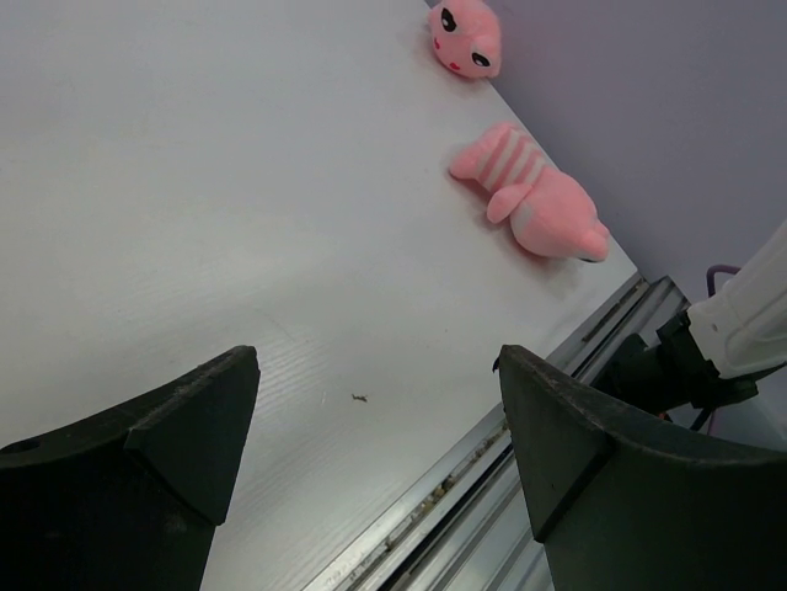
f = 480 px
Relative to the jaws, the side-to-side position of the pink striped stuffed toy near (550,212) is 17 centimetres to the right.
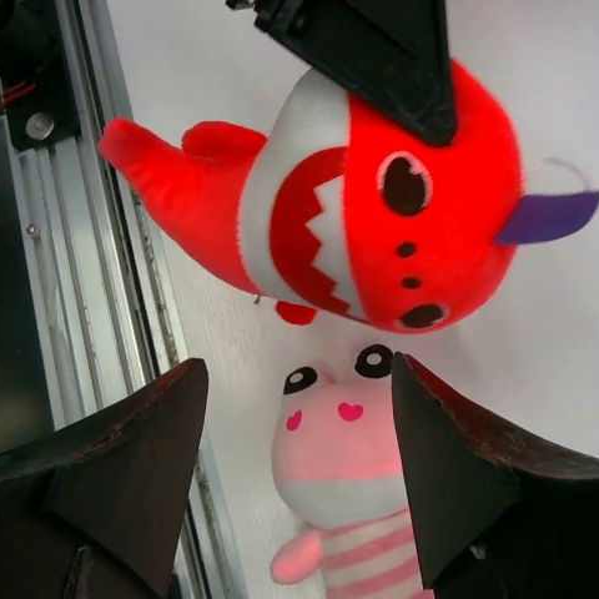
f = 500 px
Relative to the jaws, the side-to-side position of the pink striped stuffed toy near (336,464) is 2 centimetres to the right.
